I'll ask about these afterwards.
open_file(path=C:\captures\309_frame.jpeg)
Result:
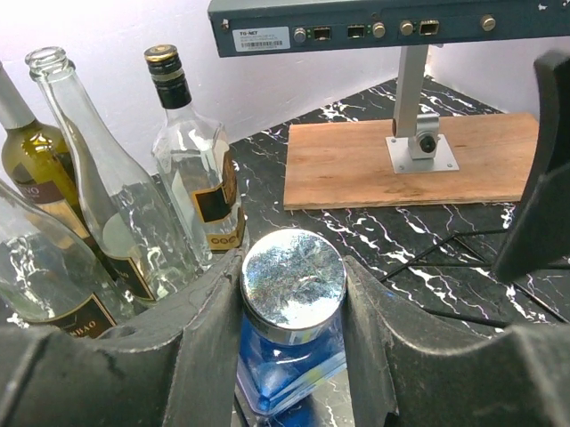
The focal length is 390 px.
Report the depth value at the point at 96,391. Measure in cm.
4.5

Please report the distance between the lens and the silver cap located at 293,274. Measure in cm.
12.6

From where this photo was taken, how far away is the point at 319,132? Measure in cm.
70.1

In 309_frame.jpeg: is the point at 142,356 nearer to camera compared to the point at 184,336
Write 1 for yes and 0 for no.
1

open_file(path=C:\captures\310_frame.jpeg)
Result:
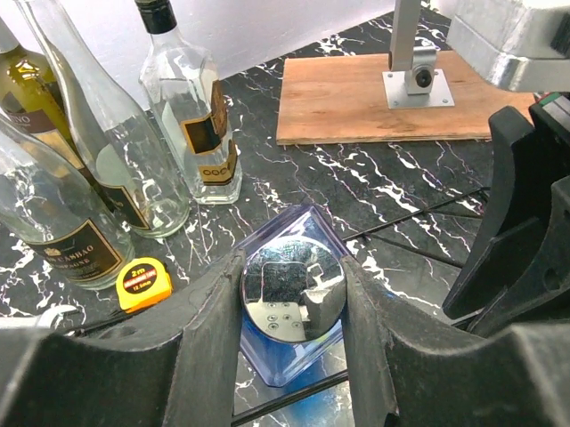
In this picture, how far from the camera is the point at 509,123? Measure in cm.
14.8

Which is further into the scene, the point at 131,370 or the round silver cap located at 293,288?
round silver cap located at 293,288

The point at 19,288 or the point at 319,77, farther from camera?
point at 319,77

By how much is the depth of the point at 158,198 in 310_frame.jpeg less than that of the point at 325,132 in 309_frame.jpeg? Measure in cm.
24.7

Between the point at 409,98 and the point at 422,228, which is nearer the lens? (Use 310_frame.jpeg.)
point at 422,228

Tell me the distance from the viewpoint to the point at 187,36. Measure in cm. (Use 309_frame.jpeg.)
59.0

